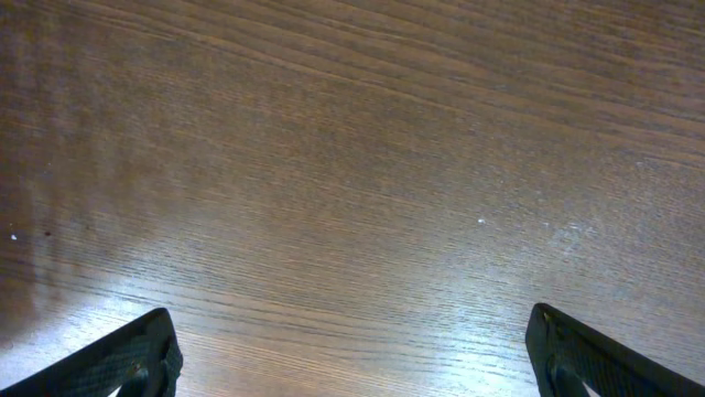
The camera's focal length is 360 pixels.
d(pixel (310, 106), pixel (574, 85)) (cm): 13.0
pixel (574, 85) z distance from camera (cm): 17.2
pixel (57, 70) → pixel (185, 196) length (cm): 8.9
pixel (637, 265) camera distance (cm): 20.3
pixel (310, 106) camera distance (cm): 18.3
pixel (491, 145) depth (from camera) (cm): 18.4
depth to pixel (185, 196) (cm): 20.3
